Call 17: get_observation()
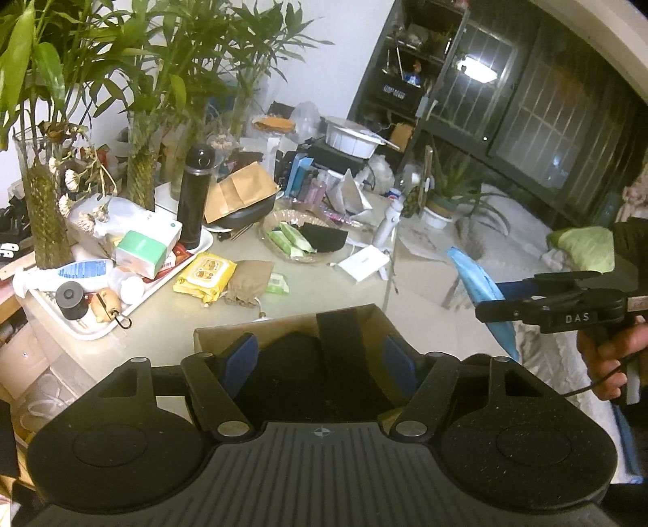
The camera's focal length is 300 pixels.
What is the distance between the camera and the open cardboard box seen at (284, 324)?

36 centimetres.

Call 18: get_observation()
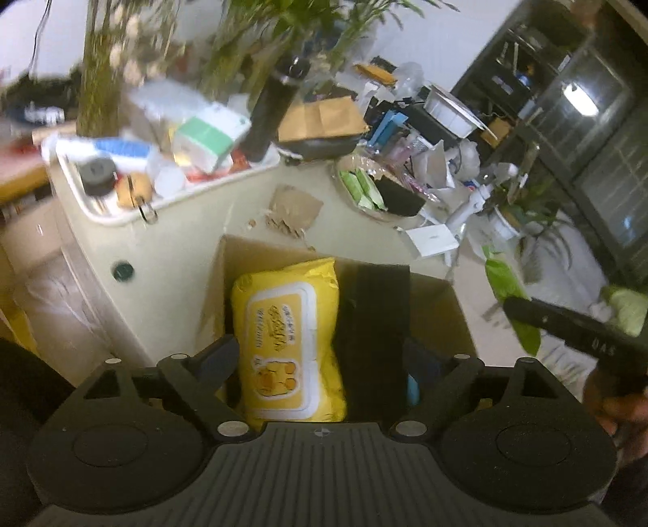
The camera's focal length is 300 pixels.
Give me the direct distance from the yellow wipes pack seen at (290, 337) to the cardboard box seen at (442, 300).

21 centimetres.

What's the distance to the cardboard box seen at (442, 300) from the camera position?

34 centimetres.

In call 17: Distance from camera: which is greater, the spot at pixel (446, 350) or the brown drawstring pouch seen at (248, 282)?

The spot at pixel (446, 350).

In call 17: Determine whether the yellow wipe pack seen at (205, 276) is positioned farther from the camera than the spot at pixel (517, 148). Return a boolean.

False

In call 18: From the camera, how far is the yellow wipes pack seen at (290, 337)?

20 centimetres.

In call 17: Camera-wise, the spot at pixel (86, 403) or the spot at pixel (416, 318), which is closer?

The spot at pixel (86, 403).

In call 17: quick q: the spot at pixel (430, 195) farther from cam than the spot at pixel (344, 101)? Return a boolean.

True

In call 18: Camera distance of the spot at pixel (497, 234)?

157 centimetres.

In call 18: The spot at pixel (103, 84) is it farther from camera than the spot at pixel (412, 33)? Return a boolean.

False

